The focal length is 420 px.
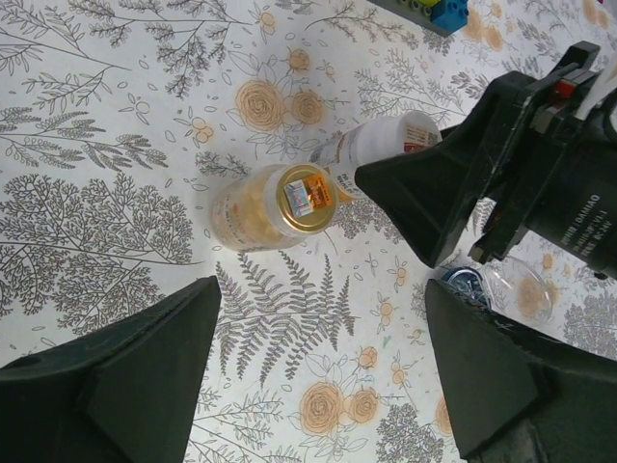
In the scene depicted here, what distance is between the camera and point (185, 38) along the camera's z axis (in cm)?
29.5

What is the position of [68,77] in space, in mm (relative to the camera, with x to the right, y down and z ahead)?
(-145, -93, 257)

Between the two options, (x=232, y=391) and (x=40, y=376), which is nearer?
(x=40, y=376)

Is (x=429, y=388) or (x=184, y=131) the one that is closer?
(x=184, y=131)

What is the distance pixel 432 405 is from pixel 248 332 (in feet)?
0.65

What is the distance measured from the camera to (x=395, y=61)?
0.39 m

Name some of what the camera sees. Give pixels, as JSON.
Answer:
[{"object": "clear round lid", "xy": [522, 289]}]

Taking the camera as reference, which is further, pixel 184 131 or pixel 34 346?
pixel 184 131

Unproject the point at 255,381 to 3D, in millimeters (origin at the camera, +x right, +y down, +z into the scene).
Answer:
(-37, 108, 297)

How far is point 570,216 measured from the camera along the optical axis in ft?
0.59

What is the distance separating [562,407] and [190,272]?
0.820 ft

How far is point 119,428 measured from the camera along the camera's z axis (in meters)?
0.08

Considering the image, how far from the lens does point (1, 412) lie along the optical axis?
0.172 ft

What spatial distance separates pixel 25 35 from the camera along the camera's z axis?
0.25 meters

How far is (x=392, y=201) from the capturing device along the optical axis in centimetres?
23.8

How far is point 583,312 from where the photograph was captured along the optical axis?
0.52m

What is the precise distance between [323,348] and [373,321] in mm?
53

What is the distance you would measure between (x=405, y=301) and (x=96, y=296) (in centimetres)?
24.6
